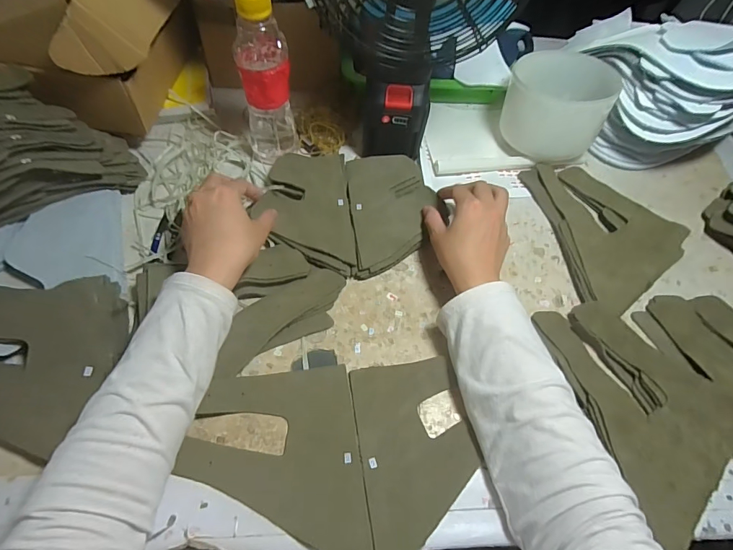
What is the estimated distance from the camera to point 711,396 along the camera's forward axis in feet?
1.202

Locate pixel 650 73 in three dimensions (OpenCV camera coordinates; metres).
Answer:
(0.326, -0.230, 0.467)

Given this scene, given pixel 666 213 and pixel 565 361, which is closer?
pixel 565 361

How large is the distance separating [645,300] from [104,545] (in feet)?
1.714

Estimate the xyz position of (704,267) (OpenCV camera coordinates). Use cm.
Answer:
(38.9, -0.9, 47.0)

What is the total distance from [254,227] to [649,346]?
0.394 meters

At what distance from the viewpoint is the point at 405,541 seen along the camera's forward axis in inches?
12.24

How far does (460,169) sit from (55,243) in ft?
1.529

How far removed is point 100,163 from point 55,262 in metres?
0.115

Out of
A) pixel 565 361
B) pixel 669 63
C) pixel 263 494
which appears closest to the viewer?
pixel 263 494

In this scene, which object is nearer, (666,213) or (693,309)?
(693,309)

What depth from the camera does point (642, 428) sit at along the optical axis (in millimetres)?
357

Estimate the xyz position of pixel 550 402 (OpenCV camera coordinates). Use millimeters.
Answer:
(143, 99, 316)

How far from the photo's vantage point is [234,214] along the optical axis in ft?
1.192

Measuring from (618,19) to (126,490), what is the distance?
86.4cm

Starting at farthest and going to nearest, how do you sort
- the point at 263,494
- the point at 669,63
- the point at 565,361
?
the point at 669,63, the point at 565,361, the point at 263,494

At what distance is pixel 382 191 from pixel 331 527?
339mm

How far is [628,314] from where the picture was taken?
1.416 ft

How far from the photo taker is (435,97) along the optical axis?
1.893ft

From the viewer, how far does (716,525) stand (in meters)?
0.331

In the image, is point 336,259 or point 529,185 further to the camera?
point 529,185

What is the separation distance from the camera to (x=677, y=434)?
35.2 centimetres

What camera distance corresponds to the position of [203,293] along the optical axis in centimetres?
32.4
